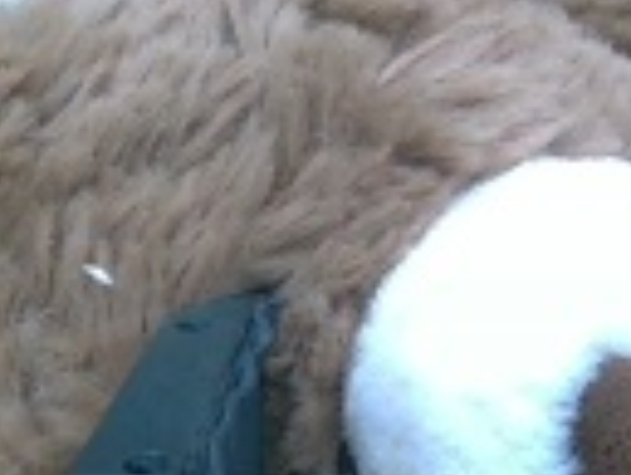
<question>Depth difference? the spot at (95,237) vs. the spot at (163,467).</question>
<answer>5.5 cm</answer>
<question>Find the depth of the spot at (237,394).</question>
<answer>9.1 cm</answer>
<question>I'd like the distance from the camera to the spot at (506,217).</question>
<answer>11.4 cm</answer>
<question>Is the spot at (545,257) farther from the camera than the spot at (207,413), or is it the other way around?</question>
<answer>the spot at (545,257)</answer>
<question>What's the distance to the spot at (315,355) from the camera position?</question>
<answer>11.1 cm</answer>
